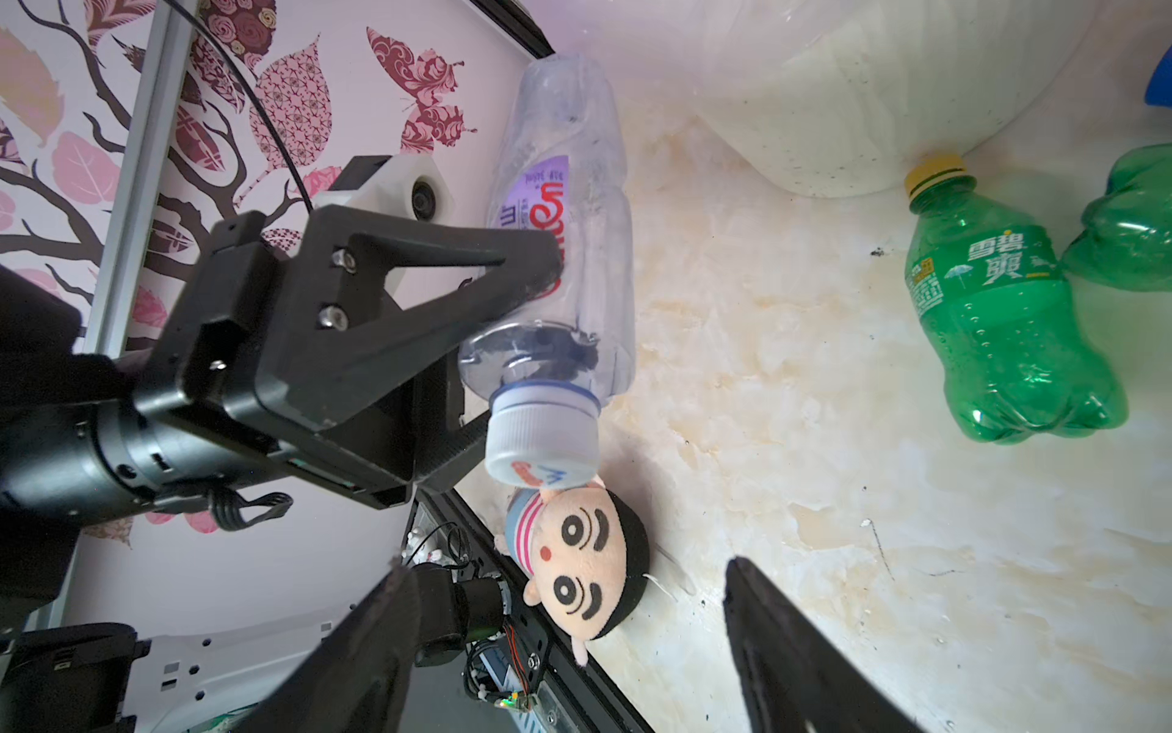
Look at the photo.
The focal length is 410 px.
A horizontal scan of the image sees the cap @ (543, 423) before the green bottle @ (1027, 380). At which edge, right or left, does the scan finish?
Right
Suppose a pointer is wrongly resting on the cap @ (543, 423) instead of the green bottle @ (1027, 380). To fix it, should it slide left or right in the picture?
Right
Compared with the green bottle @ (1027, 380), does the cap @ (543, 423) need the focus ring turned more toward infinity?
No
